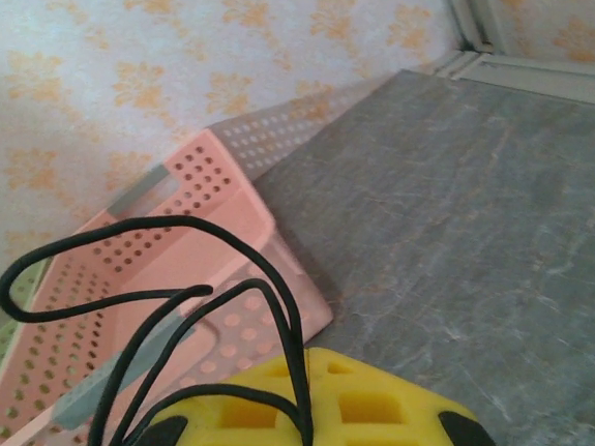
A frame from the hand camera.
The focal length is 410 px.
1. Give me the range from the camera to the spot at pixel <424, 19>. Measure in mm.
465
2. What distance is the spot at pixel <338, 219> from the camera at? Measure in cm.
33.1
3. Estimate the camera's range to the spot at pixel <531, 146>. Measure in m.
0.266
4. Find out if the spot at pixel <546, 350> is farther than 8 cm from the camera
yes
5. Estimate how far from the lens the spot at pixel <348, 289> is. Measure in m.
0.269
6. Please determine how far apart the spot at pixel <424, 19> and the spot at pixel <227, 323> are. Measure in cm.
42.6
